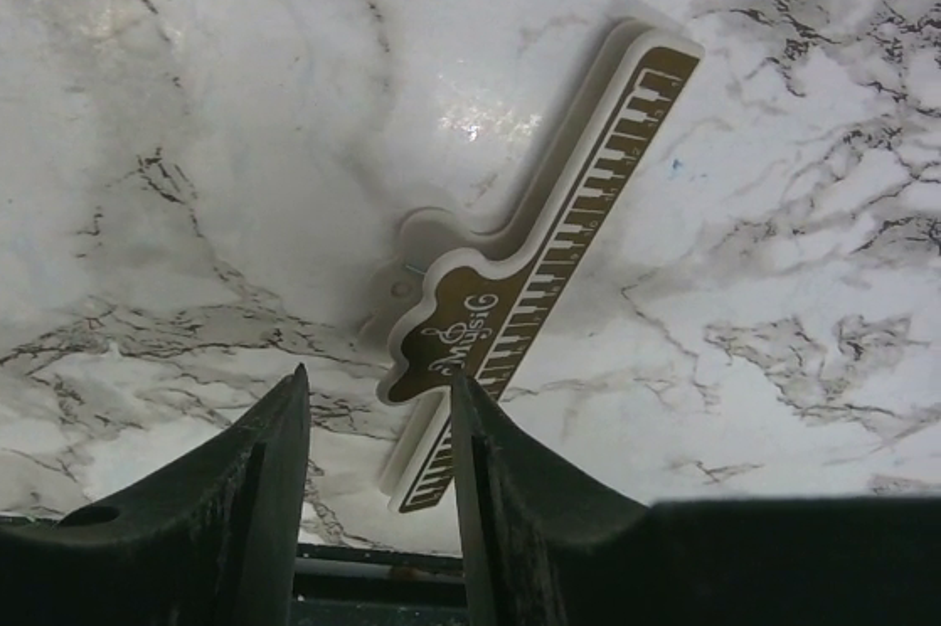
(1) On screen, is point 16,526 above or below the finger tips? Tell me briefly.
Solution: In the picture, point 16,526 is below the finger tips.
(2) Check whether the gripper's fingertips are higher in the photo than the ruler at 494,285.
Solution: No.
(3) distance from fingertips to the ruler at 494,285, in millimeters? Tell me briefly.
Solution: 35 millimetres away.
